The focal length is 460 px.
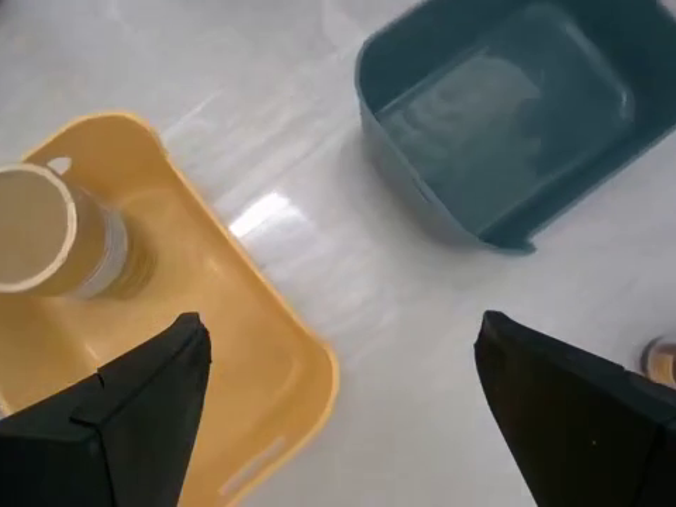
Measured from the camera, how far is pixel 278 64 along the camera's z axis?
1.076 ft

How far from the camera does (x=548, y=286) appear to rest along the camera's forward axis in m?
0.33

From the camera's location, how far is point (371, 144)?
1.029 feet

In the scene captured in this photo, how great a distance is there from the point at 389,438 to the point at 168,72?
29.9 cm

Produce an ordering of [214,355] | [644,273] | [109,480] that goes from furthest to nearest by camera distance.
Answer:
[644,273], [214,355], [109,480]

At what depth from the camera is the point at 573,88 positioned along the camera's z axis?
337mm

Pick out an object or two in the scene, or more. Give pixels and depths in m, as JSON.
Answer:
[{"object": "tan-topped spice jar", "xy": [14, 233], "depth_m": 0.196}]

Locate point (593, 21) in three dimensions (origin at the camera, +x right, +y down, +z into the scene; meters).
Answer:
(0.179, -0.163, 0.336)

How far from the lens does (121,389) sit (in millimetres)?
66

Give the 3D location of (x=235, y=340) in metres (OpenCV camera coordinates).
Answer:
(-0.069, 0.058, 0.301)

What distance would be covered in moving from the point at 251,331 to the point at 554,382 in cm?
24.4

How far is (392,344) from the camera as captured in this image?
1.025ft

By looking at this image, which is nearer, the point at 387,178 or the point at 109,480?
the point at 109,480

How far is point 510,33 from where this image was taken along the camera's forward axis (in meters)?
0.34

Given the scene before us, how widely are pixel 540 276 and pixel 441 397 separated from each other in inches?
4.24

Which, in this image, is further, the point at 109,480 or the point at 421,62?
the point at 421,62

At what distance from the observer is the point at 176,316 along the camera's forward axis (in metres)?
0.30

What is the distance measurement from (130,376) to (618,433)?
0.239 feet
